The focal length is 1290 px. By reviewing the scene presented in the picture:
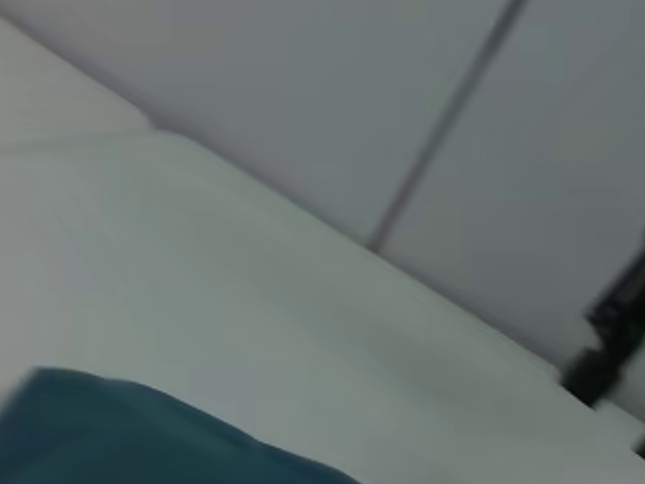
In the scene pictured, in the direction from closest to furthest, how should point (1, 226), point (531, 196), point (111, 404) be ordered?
point (111, 404), point (1, 226), point (531, 196)

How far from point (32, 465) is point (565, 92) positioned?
476 mm

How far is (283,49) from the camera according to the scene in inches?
34.96

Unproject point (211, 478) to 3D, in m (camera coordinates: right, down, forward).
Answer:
(-0.043, 0.091, 0.492)

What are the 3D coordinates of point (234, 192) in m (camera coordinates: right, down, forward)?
(-0.059, -0.033, 0.859)

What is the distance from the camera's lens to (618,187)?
0.811m

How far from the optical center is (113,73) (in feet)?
3.100

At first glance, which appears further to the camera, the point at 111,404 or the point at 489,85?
the point at 489,85

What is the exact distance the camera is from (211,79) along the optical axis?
91.3 centimetres

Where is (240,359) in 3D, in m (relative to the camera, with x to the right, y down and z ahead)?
(-0.040, 0.058, 0.631)

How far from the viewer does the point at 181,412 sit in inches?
20.68

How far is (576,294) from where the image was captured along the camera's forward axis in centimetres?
83.3

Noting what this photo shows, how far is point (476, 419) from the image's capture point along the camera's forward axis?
0.703 meters

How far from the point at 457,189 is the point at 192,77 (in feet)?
0.689

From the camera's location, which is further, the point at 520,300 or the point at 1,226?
the point at 520,300

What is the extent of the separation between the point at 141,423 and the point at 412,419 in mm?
197

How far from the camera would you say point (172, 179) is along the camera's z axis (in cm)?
82.4

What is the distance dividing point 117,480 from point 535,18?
46.7 cm

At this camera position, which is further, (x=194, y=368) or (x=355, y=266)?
(x=355, y=266)

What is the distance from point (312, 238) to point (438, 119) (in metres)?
0.113

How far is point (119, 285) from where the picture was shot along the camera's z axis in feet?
2.104

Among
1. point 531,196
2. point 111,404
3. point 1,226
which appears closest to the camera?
point 111,404

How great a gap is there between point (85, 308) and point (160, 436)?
4.69 inches
